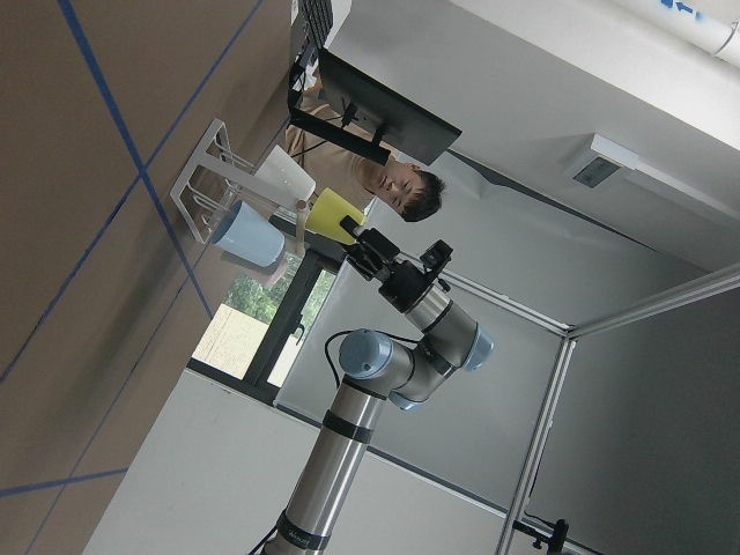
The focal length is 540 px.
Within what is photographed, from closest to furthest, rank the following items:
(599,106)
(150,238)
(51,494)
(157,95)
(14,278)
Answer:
(14,278) < (157,95) < (150,238) < (51,494) < (599,106)

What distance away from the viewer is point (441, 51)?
2.469 meters

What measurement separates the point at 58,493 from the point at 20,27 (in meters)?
0.755

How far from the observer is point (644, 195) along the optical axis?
280.3 centimetres

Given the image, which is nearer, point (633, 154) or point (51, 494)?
point (51, 494)

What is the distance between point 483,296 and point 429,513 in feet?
4.505

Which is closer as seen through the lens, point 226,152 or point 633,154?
point 226,152

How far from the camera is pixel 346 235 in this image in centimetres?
103.1

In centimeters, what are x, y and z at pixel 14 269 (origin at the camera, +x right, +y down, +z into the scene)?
(-31.4, -0.9, 47.3)

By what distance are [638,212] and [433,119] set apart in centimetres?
231.9

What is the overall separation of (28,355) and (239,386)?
218.0cm

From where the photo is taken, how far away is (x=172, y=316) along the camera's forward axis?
1.021m

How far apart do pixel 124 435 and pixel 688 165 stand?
101.32 inches

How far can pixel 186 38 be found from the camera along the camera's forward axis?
58.2 cm

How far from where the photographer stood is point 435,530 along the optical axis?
2418 mm

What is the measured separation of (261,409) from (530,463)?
1.333 metres

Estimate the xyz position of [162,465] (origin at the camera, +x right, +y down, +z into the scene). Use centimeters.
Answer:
(-86.9, 77.2, 224.4)

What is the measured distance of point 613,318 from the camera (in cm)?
130.6

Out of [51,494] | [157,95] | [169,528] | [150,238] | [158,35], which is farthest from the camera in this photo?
[169,528]

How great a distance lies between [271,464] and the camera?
232.1 cm

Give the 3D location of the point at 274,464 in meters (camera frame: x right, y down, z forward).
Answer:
(-0.414, 0.793, 2.323)

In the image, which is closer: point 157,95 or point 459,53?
point 157,95

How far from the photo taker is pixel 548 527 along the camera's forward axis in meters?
1.380
